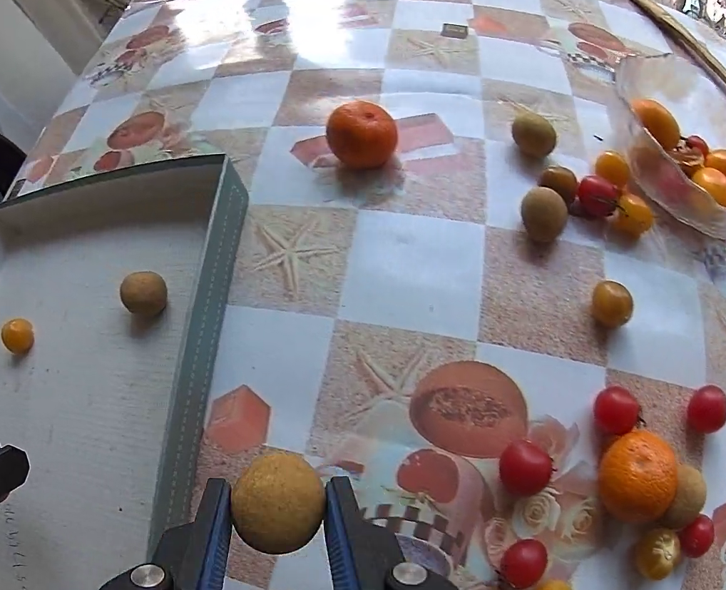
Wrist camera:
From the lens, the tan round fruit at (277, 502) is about 97 mm away.
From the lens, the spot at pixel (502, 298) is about 202 mm away.
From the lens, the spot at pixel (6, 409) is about 196 mm away.
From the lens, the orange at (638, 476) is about 134 mm away.
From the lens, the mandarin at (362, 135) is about 218 mm away.
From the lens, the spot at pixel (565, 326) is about 193 mm away.
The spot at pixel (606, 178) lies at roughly 217 mm from the camera.
